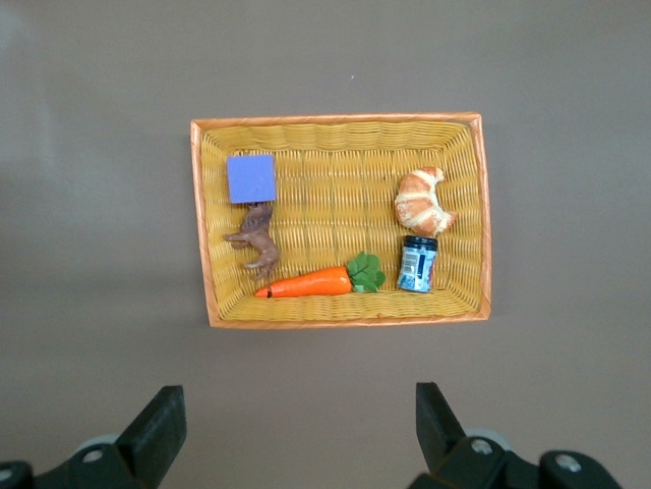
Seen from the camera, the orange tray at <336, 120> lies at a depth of 51.9 cm.
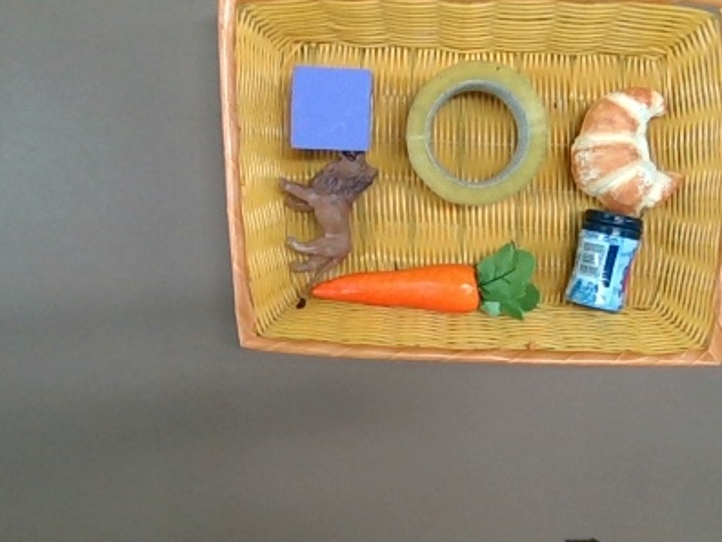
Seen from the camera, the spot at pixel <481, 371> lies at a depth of 60.6 cm.
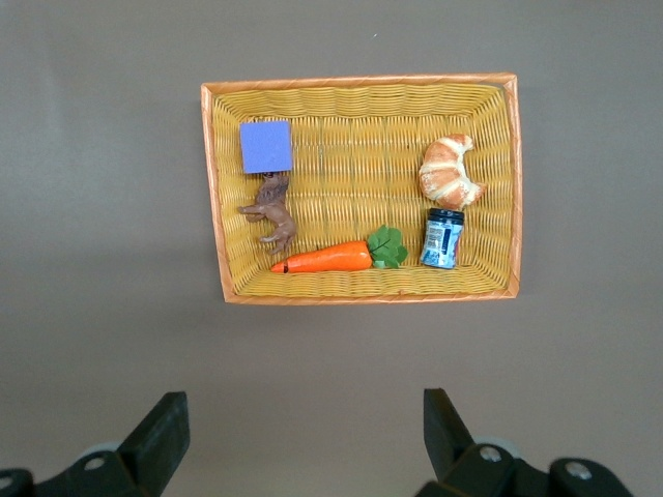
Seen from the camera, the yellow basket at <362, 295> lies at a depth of 51.7 cm.
